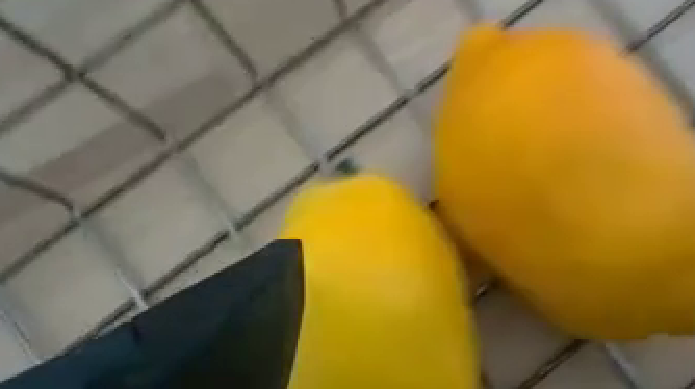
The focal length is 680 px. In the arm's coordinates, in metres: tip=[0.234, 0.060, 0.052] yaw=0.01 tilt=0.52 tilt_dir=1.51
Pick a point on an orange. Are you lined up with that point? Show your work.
Orange: at (583, 190)
Going straight down, the gripper lands at: (461, 272)
Gap right in the picture ≈ 0.022 m
Gap up in the picture ≈ 0.016 m
Picture right, in the arm's axes = (cos(yaw), sin(yaw)) = (cos(0.01), sin(0.01)) = (1.000, 0.010)
Picture up, in the arm's axes = (-sin(yaw), cos(yaw)) = (-0.010, 1.000)
Move = gap right × picture right + gap up × picture up = 0.022 × (1.000, 0.010) + 0.016 × (-0.010, 1.000) = (0.022, 0.016) m
Goal = tip + move = (0.234, 0.060) + (0.022, 0.016) = (0.256, 0.076) m
Distance to move = √(0.022² + 0.016²) = 0.027 m
Lined up (within 0.02 m)? 0.027 ≥ 0.02, so no
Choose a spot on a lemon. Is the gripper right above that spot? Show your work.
Lemon: at (369, 335)
Going straight down, the gripper lands at: (461, 272)
Gap right in the picture ≈ -0.019 m
Gap up in the picture ≈ -0.012 m
Picture right, in the arm's axes = (cos(yaw), sin(yaw)) = (cos(0.01), sin(0.01)) = (1.000, 0.010)
Picture up, in the arm's axes = (-sin(yaw), cos(yaw)) = (-0.010, 1.000)
Move = gap right × picture right + gap up × picture up = -0.019 × (1.000, 0.010) + (-0.012) × (-0.010, 1.000) = (-0.019, -0.012) m
Goal = tip + move = (0.234, 0.060) + (-0.019, -0.012) = (0.215, 0.048) m
Distance to move = √((-0.019)² + (-0.012)²) = 0.022 m
Lined up (within 0.02 m)? 0.022 ≥ 0.02, so no
